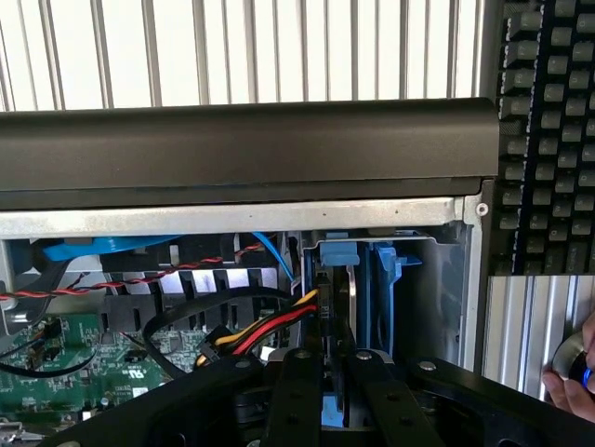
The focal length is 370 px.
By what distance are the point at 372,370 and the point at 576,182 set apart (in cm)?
28.1

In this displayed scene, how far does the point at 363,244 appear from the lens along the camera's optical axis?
0.654 ft

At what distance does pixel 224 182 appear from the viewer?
13.7 cm

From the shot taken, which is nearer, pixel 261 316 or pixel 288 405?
pixel 288 405

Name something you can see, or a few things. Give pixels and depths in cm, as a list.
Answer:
- black keyboard (548, 140): 27.1 cm
- disk (339, 256): 15.4 cm

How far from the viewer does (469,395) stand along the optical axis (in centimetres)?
8.8

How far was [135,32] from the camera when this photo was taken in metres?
0.294

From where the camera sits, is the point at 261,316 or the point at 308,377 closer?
the point at 308,377

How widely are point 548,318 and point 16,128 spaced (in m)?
0.416

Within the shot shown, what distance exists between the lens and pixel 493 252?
300mm

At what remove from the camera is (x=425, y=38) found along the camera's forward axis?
0.979 feet

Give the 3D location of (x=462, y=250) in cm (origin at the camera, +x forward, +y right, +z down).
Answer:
(15.5, 7.0, 1.0)

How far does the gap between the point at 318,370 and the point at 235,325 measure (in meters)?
0.149

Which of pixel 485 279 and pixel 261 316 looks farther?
pixel 261 316

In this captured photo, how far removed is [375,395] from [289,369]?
0.078ft

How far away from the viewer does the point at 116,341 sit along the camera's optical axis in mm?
315

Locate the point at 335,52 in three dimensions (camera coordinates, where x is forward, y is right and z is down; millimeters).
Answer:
(299, 31, -144)

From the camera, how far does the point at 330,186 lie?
13.9 centimetres
